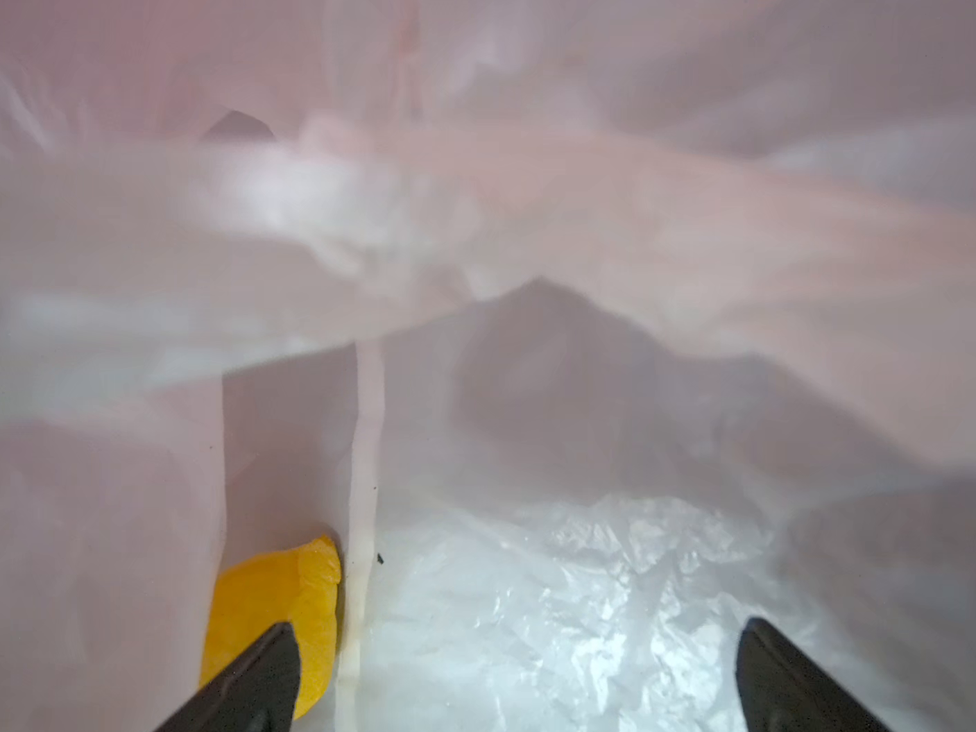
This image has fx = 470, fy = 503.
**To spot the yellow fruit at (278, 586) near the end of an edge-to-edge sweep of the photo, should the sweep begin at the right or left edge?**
right

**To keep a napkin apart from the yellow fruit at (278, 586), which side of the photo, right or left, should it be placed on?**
right

